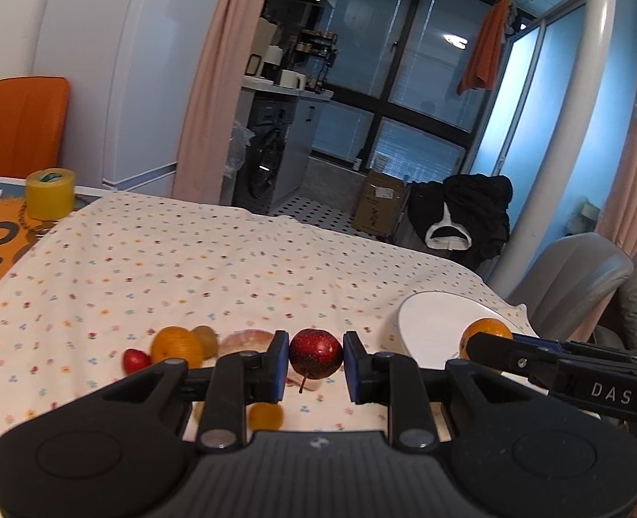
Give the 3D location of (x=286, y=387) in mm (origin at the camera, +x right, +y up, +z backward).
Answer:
(-26, -105, -264)

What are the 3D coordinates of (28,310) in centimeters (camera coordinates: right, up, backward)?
(-26.3, -4.7, -22.1)

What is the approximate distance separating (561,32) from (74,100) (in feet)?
7.203

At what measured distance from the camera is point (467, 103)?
236.6cm

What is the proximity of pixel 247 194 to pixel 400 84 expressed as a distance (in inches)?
64.65

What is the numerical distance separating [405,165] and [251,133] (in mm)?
1697

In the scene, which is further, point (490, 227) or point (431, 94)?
point (431, 94)

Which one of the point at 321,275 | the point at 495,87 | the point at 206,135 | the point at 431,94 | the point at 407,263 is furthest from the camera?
the point at 431,94

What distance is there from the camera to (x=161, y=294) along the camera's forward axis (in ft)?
1.019

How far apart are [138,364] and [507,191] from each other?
140.6 centimetres

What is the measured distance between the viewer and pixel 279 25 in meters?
2.243

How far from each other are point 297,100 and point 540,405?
2.204 metres

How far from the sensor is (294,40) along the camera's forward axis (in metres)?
2.386

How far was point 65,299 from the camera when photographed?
238 millimetres

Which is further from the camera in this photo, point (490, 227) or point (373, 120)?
point (373, 120)

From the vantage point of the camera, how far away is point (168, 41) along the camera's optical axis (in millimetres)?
773

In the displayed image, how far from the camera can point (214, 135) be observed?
1181mm

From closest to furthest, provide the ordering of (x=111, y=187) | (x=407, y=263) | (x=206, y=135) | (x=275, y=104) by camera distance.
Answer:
(x=407, y=263)
(x=111, y=187)
(x=206, y=135)
(x=275, y=104)

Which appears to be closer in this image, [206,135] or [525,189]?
[206,135]

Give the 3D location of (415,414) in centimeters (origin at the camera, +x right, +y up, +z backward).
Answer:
(2.2, -3.5, -6.9)

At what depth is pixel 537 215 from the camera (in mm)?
1133

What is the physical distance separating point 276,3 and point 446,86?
4.965ft

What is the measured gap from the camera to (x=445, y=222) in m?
1.204
